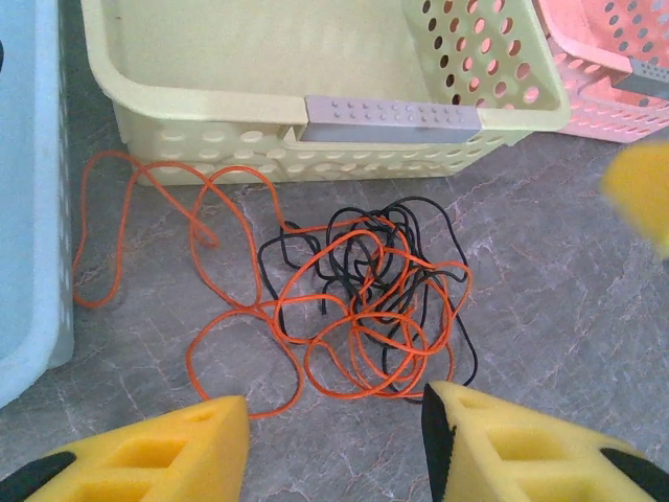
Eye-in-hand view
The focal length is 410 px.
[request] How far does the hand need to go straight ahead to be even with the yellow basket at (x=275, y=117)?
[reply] Roughly 0.07 metres.
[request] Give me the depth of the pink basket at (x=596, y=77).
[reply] Roughly 0.25 metres.
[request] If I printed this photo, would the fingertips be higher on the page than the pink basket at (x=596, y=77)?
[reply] No.
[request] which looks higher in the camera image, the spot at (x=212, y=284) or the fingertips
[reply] The spot at (x=212, y=284).
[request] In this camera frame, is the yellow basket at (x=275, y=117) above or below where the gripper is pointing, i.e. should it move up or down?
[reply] Up.
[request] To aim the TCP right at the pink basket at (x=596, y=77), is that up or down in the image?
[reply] Up.
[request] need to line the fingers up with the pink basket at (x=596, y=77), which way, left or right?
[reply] Right.
